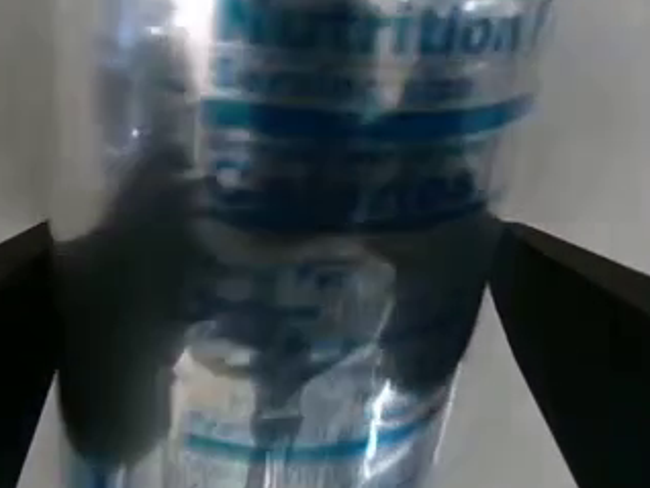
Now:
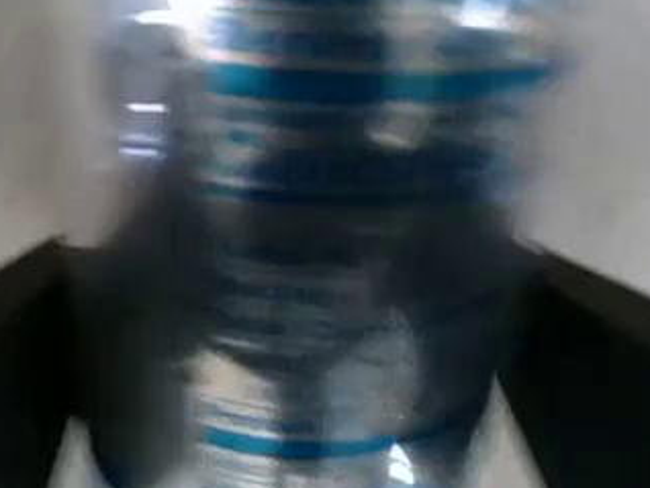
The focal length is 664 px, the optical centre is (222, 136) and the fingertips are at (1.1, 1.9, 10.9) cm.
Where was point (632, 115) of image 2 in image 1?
[583, 122]
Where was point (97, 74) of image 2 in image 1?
[97, 97]
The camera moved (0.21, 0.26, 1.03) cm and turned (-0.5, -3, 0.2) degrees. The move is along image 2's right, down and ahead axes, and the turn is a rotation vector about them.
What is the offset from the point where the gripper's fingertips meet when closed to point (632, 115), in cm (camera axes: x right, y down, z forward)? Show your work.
Same point in image 1: (583, 122)
Lens distortion: small
Without the rotation = (583, 122) rotated by (0.5, 3, -0.2) degrees = (629, 114)
Parallax in x = 629 - 632 = -3 px, too small to triangulate
Estimated depth: about 10.2 cm
Right of the camera = (x - centre x) * depth / focal length = (632 - 222) * 10.2 / 664 = 6.3 cm
Down from the camera = (y - centre y) * depth / focal length = (115 - 136) * 10.2 / 664 = -0.3 cm
From the fingertips = (right, down, depth) - fingertips = (6.3, -0.3, 10.2) - (1.1, 1.9, 10.9) = (5.2, -2.2, -0.7) cm
Is that point where the fingertips would close? no
